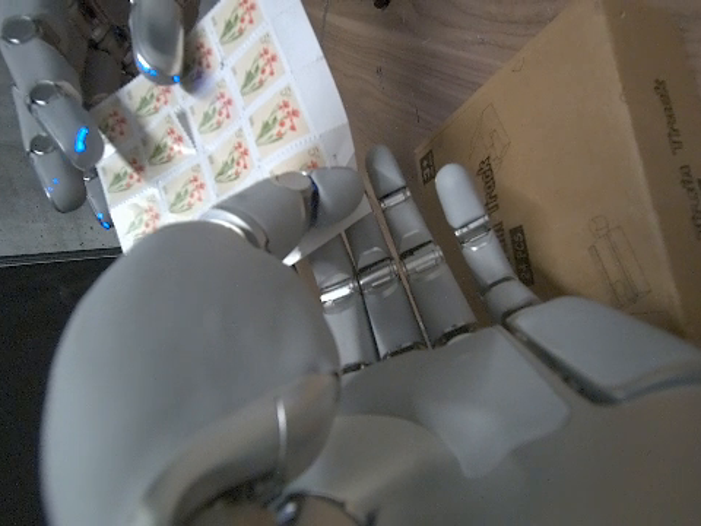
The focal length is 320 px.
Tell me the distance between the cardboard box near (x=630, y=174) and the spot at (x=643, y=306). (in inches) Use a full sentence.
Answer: Measured point to point, the cardboard box near (x=630, y=174) and the spot at (x=643, y=306) are 2.0 in apart.
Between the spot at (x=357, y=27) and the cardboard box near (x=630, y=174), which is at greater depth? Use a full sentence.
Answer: Between the spot at (x=357, y=27) and the cardboard box near (x=630, y=174), the more distant from the lens is the spot at (x=357, y=27).
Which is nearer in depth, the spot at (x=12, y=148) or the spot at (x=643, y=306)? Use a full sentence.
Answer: Of the spot at (x=12, y=148) and the spot at (x=643, y=306), the one in front from the camera's view is the spot at (x=643, y=306).
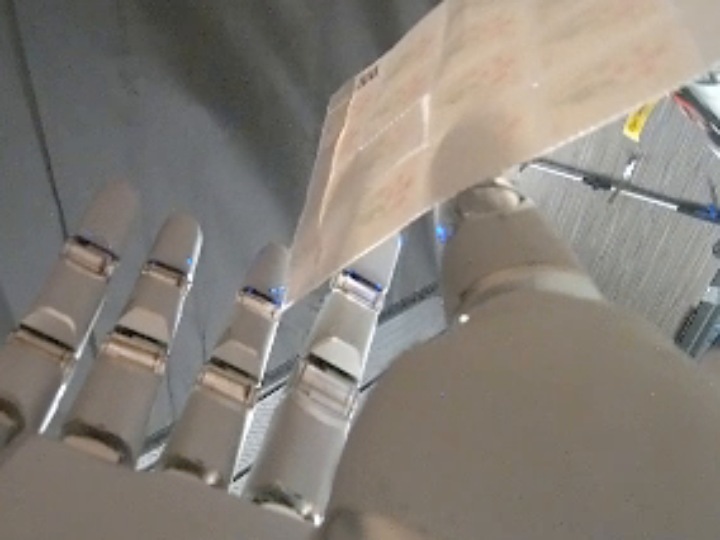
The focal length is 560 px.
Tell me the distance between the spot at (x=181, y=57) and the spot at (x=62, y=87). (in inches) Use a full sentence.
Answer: Measured point to point, the spot at (x=181, y=57) and the spot at (x=62, y=87) are 5.6 in apart.
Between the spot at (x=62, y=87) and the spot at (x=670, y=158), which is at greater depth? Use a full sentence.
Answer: Between the spot at (x=62, y=87) and the spot at (x=670, y=158), the more distant from the lens is the spot at (x=670, y=158).
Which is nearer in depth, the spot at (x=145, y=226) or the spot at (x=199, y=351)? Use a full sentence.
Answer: Of the spot at (x=145, y=226) and the spot at (x=199, y=351), the one in front from the camera's view is the spot at (x=145, y=226).
